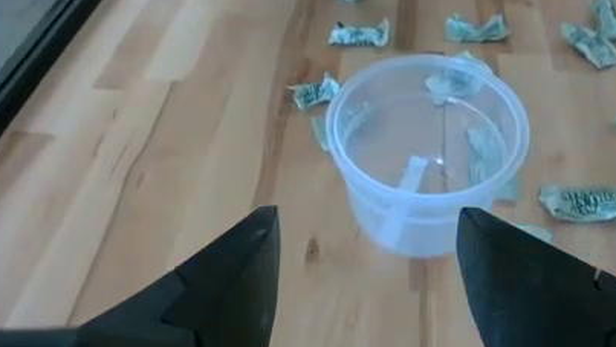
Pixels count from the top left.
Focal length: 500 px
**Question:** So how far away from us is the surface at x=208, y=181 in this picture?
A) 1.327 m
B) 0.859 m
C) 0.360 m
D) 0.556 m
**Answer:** C)

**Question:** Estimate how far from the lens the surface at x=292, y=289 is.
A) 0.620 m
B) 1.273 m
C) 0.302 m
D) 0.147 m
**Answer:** C)

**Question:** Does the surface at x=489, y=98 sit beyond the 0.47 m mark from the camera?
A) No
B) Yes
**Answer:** A)

